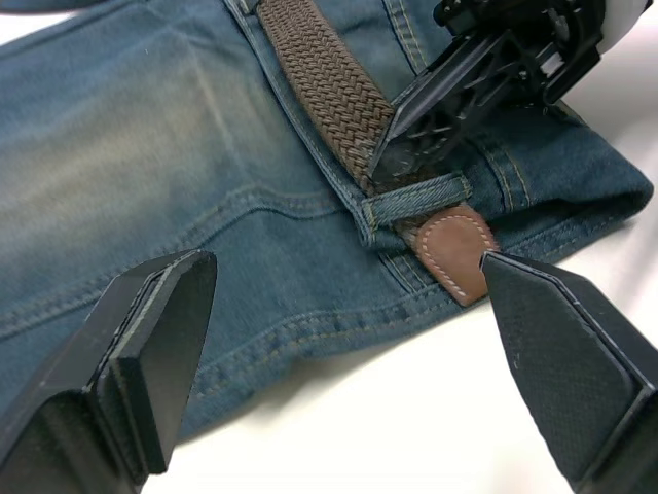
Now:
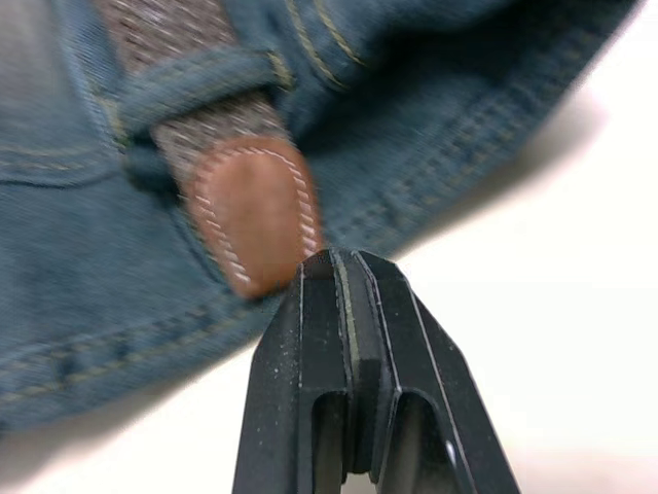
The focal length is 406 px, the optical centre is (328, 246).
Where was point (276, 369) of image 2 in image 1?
on the gripper
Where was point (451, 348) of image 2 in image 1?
on the gripper
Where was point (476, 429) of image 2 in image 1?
on the gripper
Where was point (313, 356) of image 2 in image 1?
on the gripper
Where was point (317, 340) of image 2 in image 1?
on the gripper
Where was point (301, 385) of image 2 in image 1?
on the gripper
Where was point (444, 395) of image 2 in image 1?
on the gripper
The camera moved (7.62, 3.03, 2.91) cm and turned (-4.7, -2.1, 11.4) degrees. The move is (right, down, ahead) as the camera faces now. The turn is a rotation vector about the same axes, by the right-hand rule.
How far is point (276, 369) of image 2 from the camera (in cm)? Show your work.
Same point in image 1: it moves with the camera, so can't triangulate
Estimated depth ≈ 6.0 cm
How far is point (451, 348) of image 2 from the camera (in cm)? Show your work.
Same point in image 1: it moves with the camera, so can't triangulate
Estimated depth ≈ 6.3 cm
